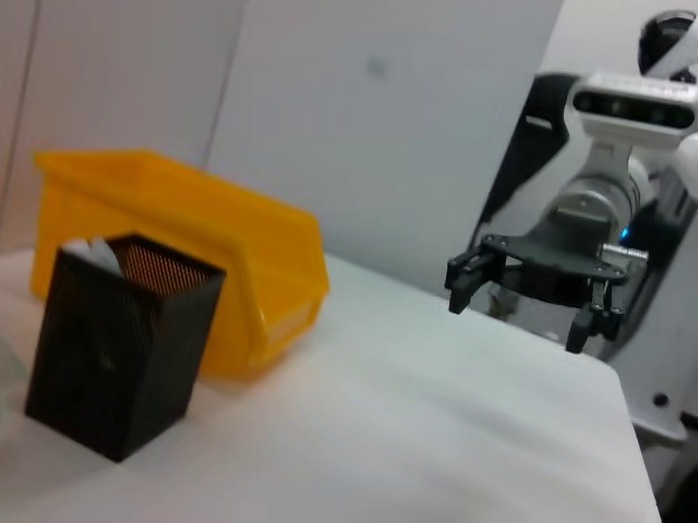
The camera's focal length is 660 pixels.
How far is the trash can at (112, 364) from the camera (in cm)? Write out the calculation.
Real span ~ 13.2 cm
Edges: (89, 447), (148, 240)
Apparent span = sqrt((148 - 89)**2 + (447 - 240)**2) = 215 px
Distance from the camera = focal length * real span / apparent span = 660 * 13.2 / 215 = 40.5 cm
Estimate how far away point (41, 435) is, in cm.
39.0
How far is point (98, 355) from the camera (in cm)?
37.8
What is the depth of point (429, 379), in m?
0.63
